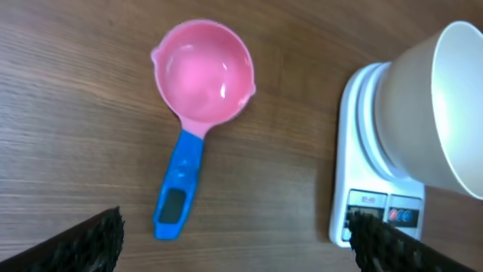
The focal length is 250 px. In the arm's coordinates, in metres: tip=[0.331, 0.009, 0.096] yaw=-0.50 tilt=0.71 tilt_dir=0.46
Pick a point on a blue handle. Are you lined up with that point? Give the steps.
Blue handle: at (179, 185)
Where the gripper would land, going straight down: (183, 195)
Gap right in the picture ≈ -0.004 m
Gap up in the picture ≈ 0.007 m
Picture right, in the arm's axes = (cos(yaw), sin(yaw)) = (cos(-0.50), sin(-0.50)) = (0.878, -0.479)
Picture up, in the arm's axes = (-sin(yaw), cos(yaw)) = (0.479, 0.878)
Move = gap right × picture right + gap up × picture up = -0.004 × (0.878, -0.479) + 0.007 × (0.479, 0.878) = (0.000, 0.008) m
Goal = tip + move = (0.331, 0.009) + (0.000, 0.008) = (0.331, 0.017) m
Length of the move = √(0.000² + 0.008²) = 0.008 m
Lined up (within 0.02 m)? 0.008 < 0.02, so yes
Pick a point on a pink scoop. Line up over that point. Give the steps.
Pink scoop: at (202, 72)
Where the gripper would land, going straight down: (183, 195)
Gap right in the picture ≈ 0.015 m
Gap up in the picture ≈ 0.098 m
Picture right, in the arm's axes = (cos(yaw), sin(yaw)) = (cos(-0.50), sin(-0.50)) = (0.878, -0.479)
Picture up, in the arm's axes = (-sin(yaw), cos(yaw)) = (0.479, 0.878)
Move = gap right × picture right + gap up × picture up = 0.015 × (0.878, -0.479) + 0.098 × (0.479, 0.878) = (0.060, 0.079) m
Goal = tip + move = (0.331, 0.009) + (0.060, 0.079) = (0.391, 0.088) m
Length of the move = √(0.060² + 0.079²) = 0.099 m
Lined up to begin with (within 0.02 m)? 0.099 ≥ 0.02, so no
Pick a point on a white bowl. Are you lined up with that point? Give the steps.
White bowl: at (445, 106)
Where the gripper would land, going straight down: (183, 195)
Gap right in the picture ≈ 0.317 m
Gap up in the picture ≈ 0.094 m
Picture right, in the arm's axes = (cos(yaw), sin(yaw)) = (cos(-0.50), sin(-0.50)) = (0.878, -0.479)
Picture up, in the arm's axes = (-sin(yaw), cos(yaw)) = (0.479, 0.878)
Move = gap right × picture right + gap up × picture up = 0.317 × (0.878, -0.479) + 0.094 × (0.479, 0.878) = (0.323, -0.069) m
Goal = tip + move = (0.331, 0.009) + (0.323, -0.069) = (0.654, -0.060) m
Length of the move = √(0.323² + (-0.069)²) = 0.330 m
Lined up (within 0.02 m)? 0.330 ≥ 0.02, so no
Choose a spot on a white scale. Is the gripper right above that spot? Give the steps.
White scale: at (369, 204)
Where the gripper would land, going straight down: (183, 195)
Gap right in the picture ≈ 0.205 m
Gap up in the picture ≈ -0.021 m
Picture right, in the arm's axes = (cos(yaw), sin(yaw)) = (cos(-0.50), sin(-0.50)) = (0.878, -0.479)
Picture up, in the arm's axes = (-sin(yaw), cos(yaw)) = (0.479, 0.878)
Move = gap right × picture right + gap up × picture up = 0.205 × (0.878, -0.479) + (-0.021) × (0.479, 0.878) = (0.170, -0.117) m
Goal = tip + move = (0.331, 0.009) + (0.170, -0.117) = (0.501, -0.108) m
Length of the move = √(0.170² + (-0.117)²) = 0.206 m
Lined up (within 0.02 m)? 0.206 ≥ 0.02, so no
